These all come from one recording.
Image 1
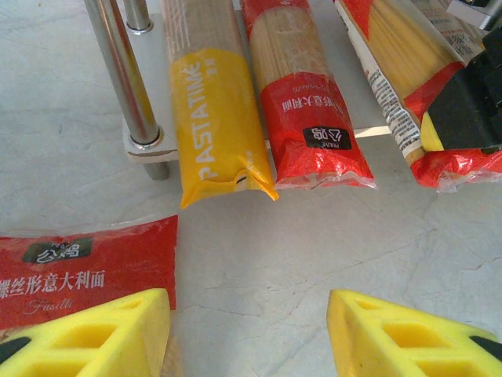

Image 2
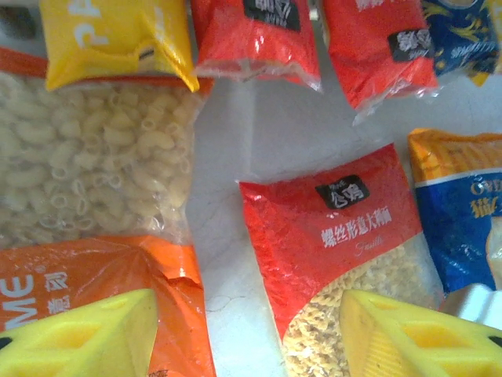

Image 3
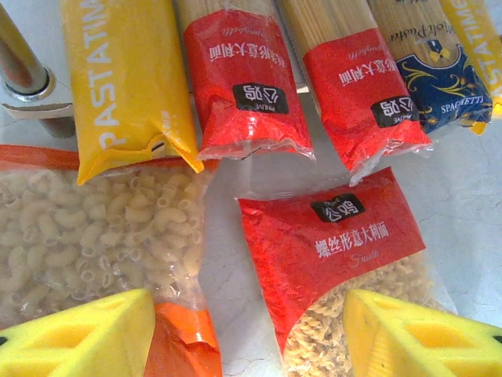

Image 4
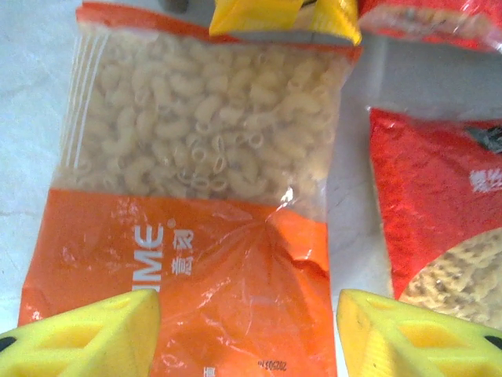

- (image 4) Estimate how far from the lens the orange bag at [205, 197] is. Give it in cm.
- I'd say 17.6 cm.
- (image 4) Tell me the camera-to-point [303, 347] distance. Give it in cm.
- 16.7 cm.
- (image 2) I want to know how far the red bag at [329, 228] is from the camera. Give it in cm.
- It's about 23.2 cm away.
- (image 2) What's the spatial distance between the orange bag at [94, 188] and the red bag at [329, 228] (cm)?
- approx 16.4 cm
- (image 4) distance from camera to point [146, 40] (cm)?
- Depth: 18.4 cm.
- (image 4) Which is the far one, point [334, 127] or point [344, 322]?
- Looks like point [334, 127].
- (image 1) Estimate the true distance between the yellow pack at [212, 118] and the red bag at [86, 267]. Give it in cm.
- Just about 15.5 cm.
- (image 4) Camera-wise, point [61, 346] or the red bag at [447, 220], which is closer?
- Going with point [61, 346].
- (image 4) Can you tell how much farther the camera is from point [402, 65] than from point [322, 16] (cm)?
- Point [402, 65] is 9.1 cm farther back.
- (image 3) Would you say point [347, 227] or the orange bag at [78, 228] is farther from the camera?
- I'd go with point [347, 227].
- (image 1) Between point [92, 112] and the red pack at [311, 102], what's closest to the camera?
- The red pack at [311, 102] is nearer the lens.
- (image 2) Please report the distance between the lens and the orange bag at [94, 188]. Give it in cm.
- I'd estimate 18.0 cm.
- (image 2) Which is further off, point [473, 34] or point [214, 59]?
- Point [473, 34] lies farther out.
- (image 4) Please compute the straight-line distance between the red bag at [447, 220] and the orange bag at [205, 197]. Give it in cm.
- Close to 14.5 cm.
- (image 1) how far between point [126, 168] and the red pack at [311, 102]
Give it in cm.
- It's about 20.7 cm.
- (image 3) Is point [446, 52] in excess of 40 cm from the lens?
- no
